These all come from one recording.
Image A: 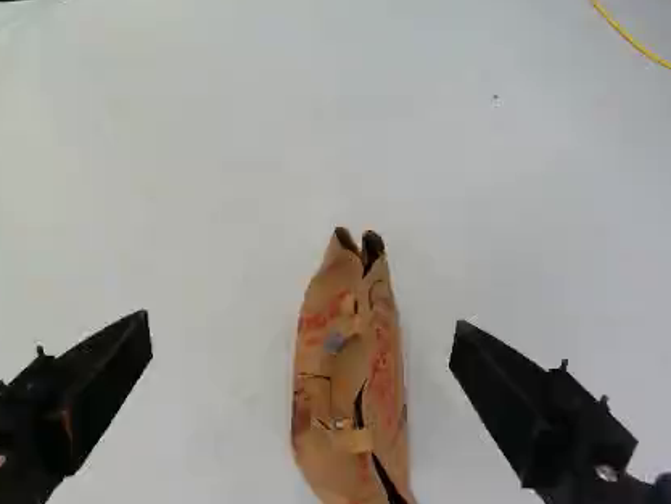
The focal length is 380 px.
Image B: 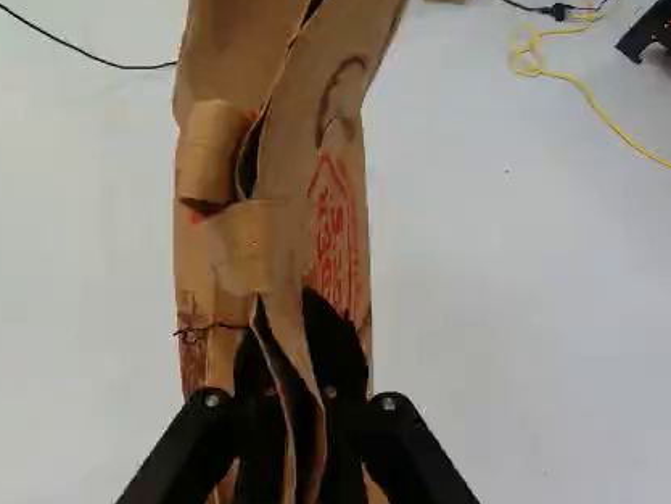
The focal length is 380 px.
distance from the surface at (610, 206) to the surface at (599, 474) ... 76.0 centimetres
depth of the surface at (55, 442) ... 76.9 centimetres
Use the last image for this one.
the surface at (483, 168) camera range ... 127.2 centimetres
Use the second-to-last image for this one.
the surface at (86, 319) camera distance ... 72.9 centimetres
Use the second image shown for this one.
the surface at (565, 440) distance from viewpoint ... 88.3 centimetres
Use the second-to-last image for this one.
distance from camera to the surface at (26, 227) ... 78.0 centimetres
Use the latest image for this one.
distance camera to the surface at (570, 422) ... 90.2 centimetres
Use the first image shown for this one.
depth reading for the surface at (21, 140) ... 85.2 centimetres
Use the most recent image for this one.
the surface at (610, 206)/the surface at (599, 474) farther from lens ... the surface at (610, 206)
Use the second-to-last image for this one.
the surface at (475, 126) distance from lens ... 98.6 centimetres
